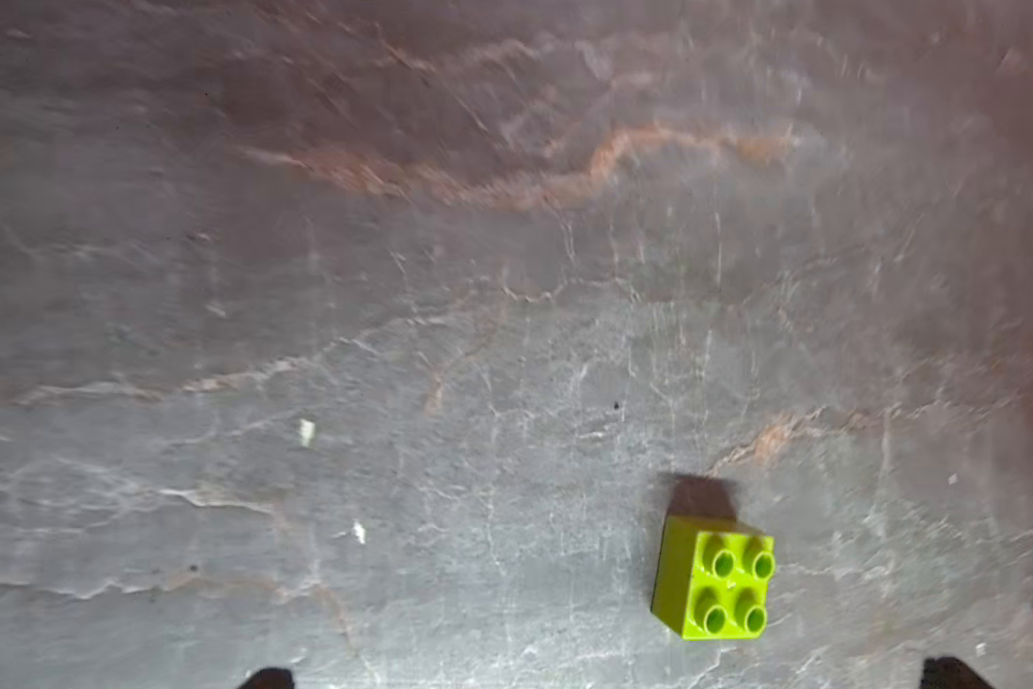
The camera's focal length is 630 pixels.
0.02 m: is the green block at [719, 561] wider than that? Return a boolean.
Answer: True
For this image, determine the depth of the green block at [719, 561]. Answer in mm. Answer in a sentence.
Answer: The z-distance from the camera to the green block at [719, 561] is 200 mm.
